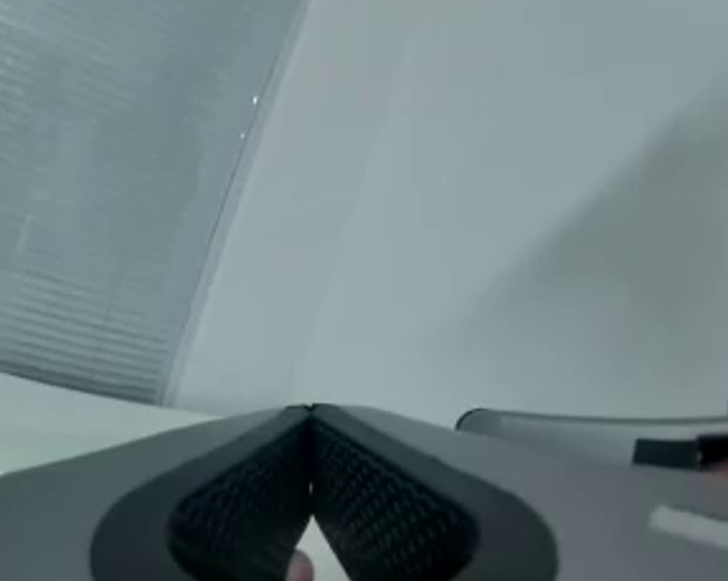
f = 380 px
- camera to the surface at (176, 359) distance pls
(in centimetres) Round it.
- 73 cm
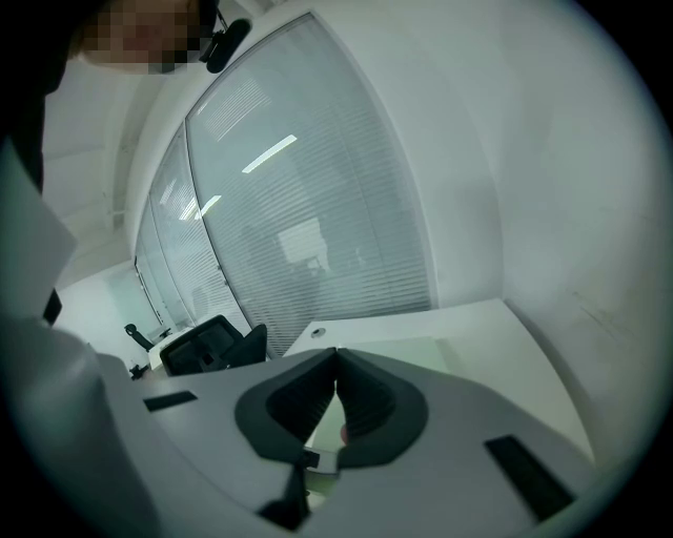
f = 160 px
- camera to the surface at (260, 243) distance pls
(in centimetres) Round it.
- 71 cm
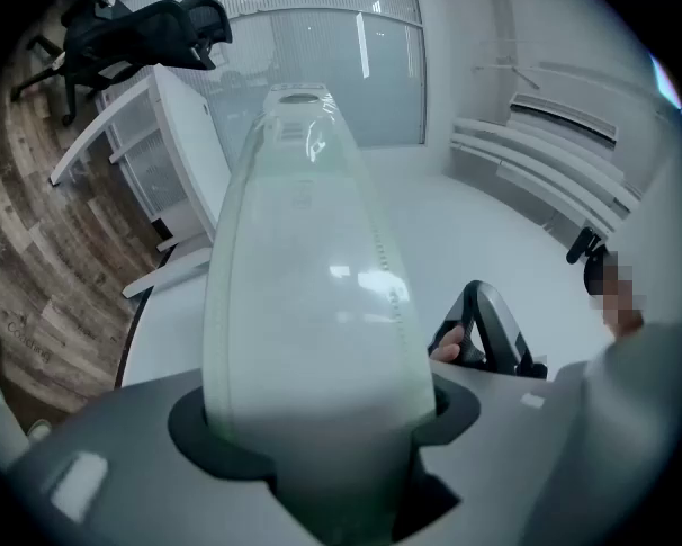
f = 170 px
- camera to the surface at (214, 159) distance pls
(in centimetres) Round it.
- 65 cm
